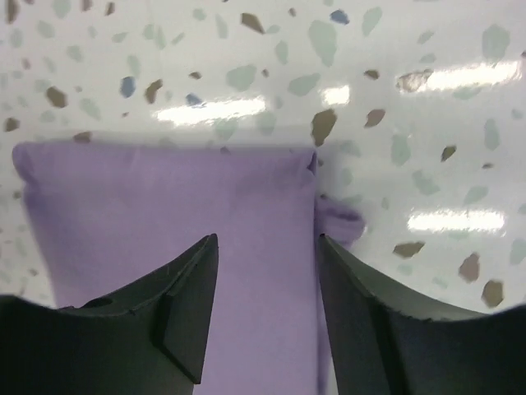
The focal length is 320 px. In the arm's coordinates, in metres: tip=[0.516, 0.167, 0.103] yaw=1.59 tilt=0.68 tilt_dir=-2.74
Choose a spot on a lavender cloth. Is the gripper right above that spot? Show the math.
Lavender cloth: at (113, 210)
Going straight down, the gripper lands at: (298, 204)
Error right in the picture ≈ -0.158 m
Error up in the picture ≈ -0.018 m
Picture right, in the arm's axes = (cos(yaw), sin(yaw)) = (cos(1.59), sin(1.59)) = (-0.019, 1.000)
Picture up, in the arm's axes = (-sin(yaw), cos(yaw)) = (-1.000, -0.019)
Move = error right × picture right + error up × picture up = -0.158 × (-0.019, 1.000) + (-0.018) × (-1.000, -0.019) = (0.021, -0.158) m
Goal = tip + move = (0.516, 0.167) + (0.021, -0.158) = (0.537, 0.009) m
Length of the move = √(0.021² + (-0.158)²) = 0.159 m
Lined up (within 0.02 m)? 0.159 ≥ 0.02, so no
